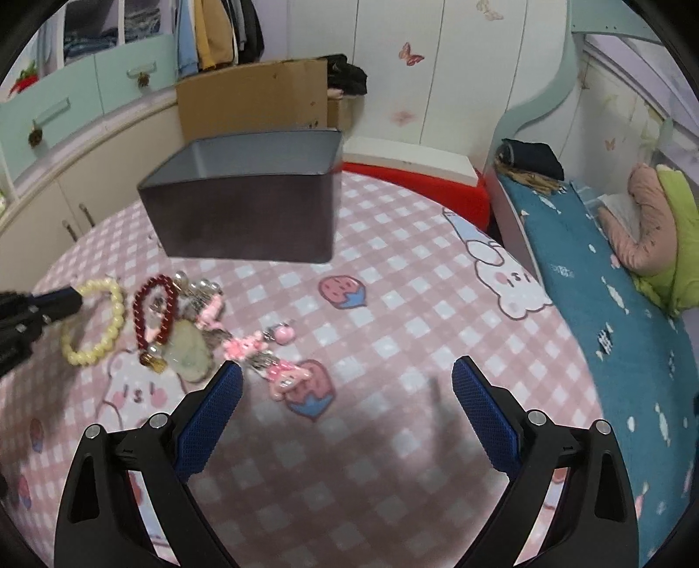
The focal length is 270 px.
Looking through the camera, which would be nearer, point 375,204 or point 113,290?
point 113,290

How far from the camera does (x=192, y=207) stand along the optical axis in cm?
15.2

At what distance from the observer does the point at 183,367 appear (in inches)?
4.93

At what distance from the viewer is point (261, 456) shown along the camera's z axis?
10.6 centimetres

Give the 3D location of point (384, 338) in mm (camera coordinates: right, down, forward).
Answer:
(23, 27, 151)

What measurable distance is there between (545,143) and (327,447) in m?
1.628

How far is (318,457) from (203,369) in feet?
0.245

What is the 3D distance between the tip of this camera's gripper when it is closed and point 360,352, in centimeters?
1.8

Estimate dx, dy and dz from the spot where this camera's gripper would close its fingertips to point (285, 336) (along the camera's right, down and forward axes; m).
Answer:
(-0.035, -0.011, 0.020)

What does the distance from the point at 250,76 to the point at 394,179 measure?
741mm

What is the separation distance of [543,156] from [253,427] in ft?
4.658

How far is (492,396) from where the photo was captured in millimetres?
76

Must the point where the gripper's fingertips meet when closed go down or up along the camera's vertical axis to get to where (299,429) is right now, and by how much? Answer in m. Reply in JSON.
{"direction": "down", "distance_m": 0.030}

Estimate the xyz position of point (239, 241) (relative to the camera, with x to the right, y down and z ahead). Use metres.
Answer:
(-0.073, -0.034, 0.176)

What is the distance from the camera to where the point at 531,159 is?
2.948 feet

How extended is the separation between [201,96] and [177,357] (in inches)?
34.85

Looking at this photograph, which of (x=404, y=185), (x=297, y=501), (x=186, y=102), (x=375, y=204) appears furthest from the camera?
(x=404, y=185)

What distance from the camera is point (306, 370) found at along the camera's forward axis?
13.6 cm

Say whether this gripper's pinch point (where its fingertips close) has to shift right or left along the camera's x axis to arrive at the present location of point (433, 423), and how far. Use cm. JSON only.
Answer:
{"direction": "right", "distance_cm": 4.3}

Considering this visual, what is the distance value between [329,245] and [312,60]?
2.741 feet

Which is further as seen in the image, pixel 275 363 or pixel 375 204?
pixel 375 204

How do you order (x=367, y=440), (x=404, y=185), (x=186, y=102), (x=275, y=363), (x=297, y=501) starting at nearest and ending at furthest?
(x=297, y=501), (x=367, y=440), (x=275, y=363), (x=186, y=102), (x=404, y=185)

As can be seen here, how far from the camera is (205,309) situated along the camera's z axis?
0.147m

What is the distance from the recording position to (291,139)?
202mm

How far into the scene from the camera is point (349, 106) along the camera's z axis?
1.097m

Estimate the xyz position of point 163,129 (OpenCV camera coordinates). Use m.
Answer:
(-0.615, -0.549, 0.642)

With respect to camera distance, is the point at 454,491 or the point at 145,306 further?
the point at 145,306
